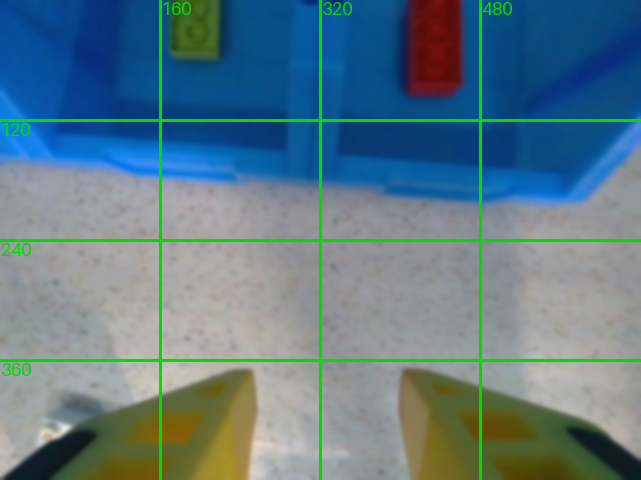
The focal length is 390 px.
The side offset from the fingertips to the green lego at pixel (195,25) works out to 8.5 cm left.
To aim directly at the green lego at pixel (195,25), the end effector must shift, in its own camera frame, up.
